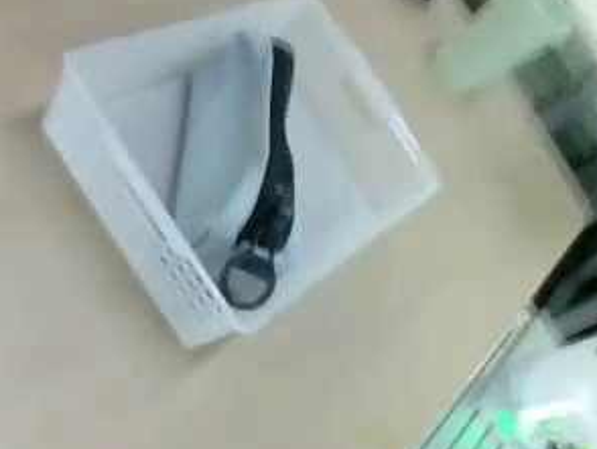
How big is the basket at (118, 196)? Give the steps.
Physical size ≈ 21.9 cm
Opposite edges: (160, 29), (324, 279)
Size in pixels = √((324 − 160)² + (279 − 29)²) = 299 px
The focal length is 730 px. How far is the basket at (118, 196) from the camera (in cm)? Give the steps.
Distance from the camera = focal length × physical size ÷ size in pixels = 730 × 21.9 ÷ 299 = 53.5 cm
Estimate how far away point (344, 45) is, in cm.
63.3
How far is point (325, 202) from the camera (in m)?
0.652
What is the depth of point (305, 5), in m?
0.634
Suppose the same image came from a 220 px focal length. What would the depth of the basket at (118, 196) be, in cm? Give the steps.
Distance from the camera = focal length × physical size ÷ size in pixels = 220 × 21.9 ÷ 299 = 16.1 cm
